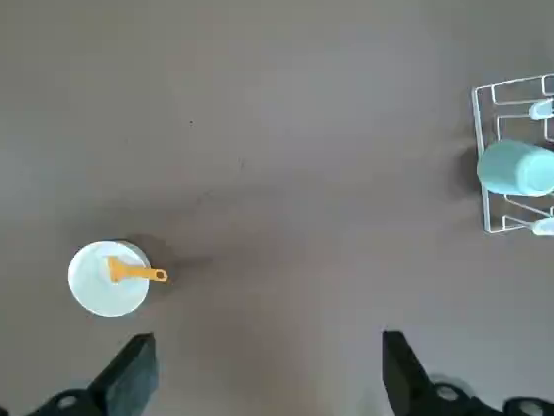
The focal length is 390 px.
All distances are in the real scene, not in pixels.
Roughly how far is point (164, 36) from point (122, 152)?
0.604 ft

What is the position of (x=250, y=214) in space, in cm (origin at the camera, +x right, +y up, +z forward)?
(-4.2, -1.0, 61.0)

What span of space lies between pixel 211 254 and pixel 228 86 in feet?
0.862

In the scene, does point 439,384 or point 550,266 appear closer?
point 439,384

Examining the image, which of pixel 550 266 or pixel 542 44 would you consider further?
pixel 550 266

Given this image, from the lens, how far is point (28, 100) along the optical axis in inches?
23.00

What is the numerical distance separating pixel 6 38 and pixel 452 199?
713mm

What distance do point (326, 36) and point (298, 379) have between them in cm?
56.0

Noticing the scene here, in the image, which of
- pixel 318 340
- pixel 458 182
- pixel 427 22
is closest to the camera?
pixel 427 22

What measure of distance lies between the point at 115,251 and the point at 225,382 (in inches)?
11.40

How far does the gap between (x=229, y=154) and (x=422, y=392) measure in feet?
1.719

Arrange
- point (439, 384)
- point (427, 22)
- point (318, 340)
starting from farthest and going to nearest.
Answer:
1. point (318, 340)
2. point (427, 22)
3. point (439, 384)

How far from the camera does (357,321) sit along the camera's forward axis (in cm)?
63.8

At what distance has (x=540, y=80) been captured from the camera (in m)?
0.557

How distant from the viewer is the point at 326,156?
0.590 m

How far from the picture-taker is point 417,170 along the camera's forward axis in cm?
58.9

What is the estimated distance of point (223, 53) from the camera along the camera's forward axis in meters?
0.566

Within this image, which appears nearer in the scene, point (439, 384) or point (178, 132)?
point (439, 384)

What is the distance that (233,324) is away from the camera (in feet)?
2.117

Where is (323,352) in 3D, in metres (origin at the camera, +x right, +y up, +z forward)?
(0.079, -0.244, 0.650)

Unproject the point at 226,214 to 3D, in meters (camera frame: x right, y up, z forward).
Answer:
(-0.079, -0.010, 0.611)

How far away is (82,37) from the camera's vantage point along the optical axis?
22.28 inches

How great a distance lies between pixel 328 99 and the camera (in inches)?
22.59
